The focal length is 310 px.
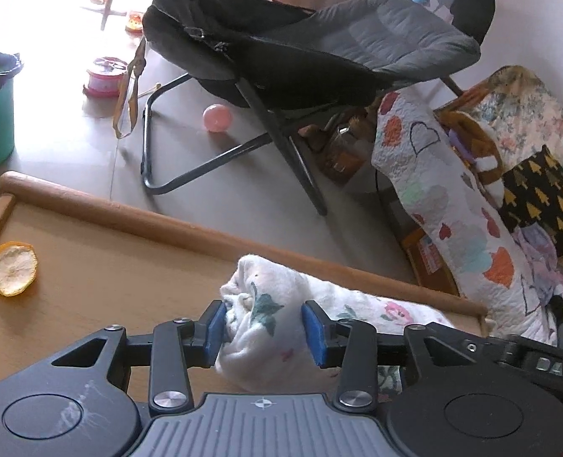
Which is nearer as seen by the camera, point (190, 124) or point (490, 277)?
point (490, 277)

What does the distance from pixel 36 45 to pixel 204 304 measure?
1.55 meters

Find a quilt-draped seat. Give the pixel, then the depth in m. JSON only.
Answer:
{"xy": [457, 203], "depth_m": 0.750}

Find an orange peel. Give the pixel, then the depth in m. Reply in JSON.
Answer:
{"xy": [13, 269], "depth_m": 0.127}

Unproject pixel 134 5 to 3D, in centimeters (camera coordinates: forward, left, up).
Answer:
(132.0, 82.2, 129.2)

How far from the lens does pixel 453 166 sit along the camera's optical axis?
80.2cm

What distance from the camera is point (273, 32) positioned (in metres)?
0.85

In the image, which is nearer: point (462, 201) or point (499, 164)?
point (462, 201)

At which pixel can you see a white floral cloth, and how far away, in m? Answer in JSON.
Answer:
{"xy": [260, 278], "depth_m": 0.133}

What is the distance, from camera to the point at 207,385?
0.497ft

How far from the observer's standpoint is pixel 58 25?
106.0 cm

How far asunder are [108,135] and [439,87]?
1.68 m

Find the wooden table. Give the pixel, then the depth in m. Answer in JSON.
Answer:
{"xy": [101, 270], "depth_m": 0.161}

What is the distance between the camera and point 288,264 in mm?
223

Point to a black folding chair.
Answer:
[311,48]

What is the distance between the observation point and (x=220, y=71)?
1.623ft

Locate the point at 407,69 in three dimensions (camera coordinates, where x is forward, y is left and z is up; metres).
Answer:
(0.631, -0.299, 0.373)

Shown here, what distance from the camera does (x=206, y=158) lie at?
914 mm

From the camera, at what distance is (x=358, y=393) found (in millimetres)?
62

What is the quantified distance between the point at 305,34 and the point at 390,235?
770 mm

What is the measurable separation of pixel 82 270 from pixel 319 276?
0.16m
